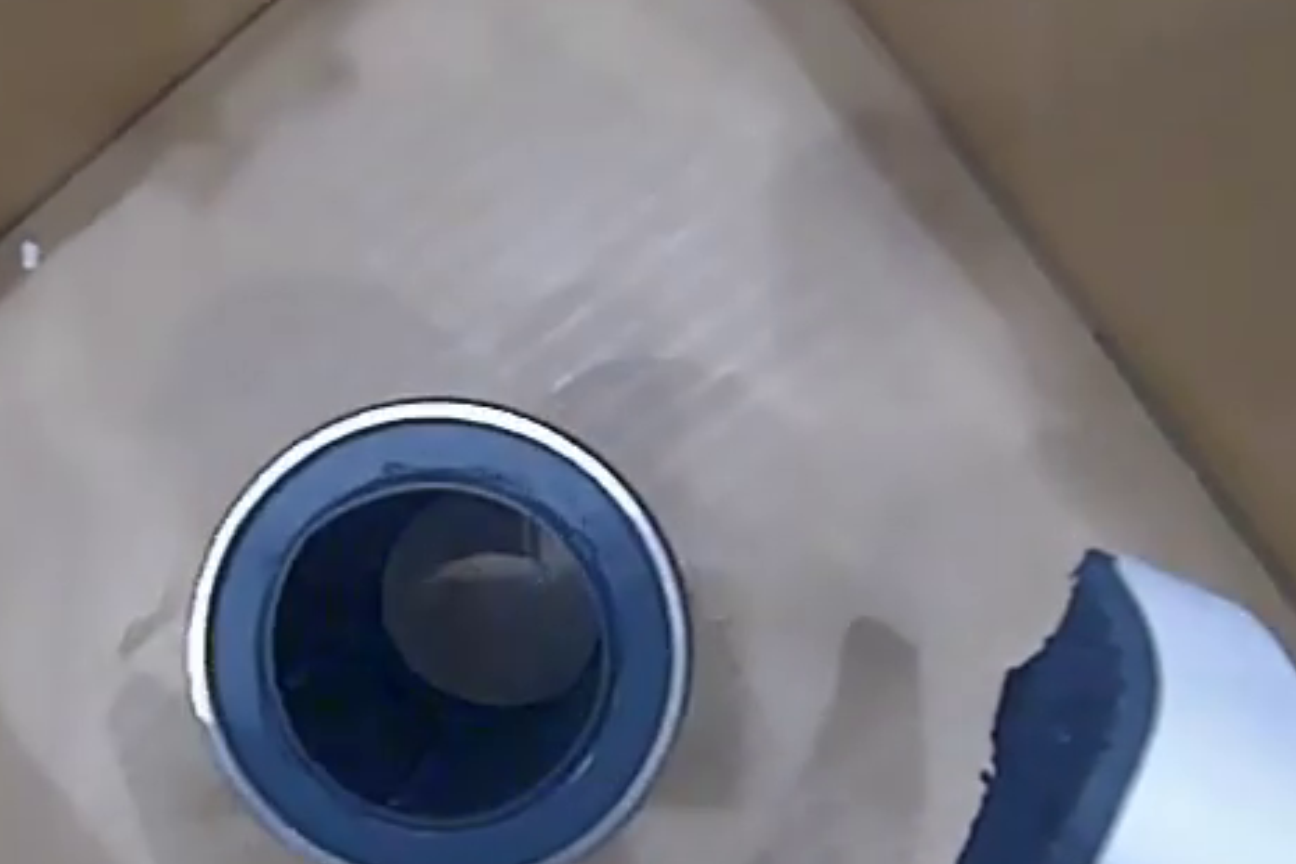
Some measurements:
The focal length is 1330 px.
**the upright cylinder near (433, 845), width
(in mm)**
51 mm

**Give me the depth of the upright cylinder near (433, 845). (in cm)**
13.6 cm

